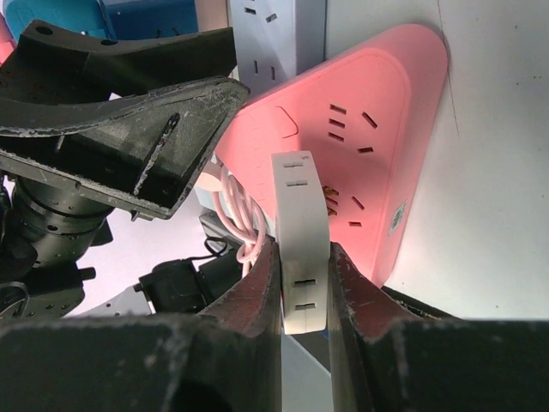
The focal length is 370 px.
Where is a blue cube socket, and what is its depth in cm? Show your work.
Pixel: (139, 19)
Edges: (105, 20), (196, 20)
Size in the image = 196 - 105 = 91 px
True size ≈ 6.1 cm
Distance from the camera = focal length · true size / size in the image = 370 · 6.1 / 91 = 24.8 cm
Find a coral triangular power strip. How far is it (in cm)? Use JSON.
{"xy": [351, 112], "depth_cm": 13.7}
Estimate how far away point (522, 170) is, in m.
0.127
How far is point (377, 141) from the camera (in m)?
0.138
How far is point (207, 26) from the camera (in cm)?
28.4
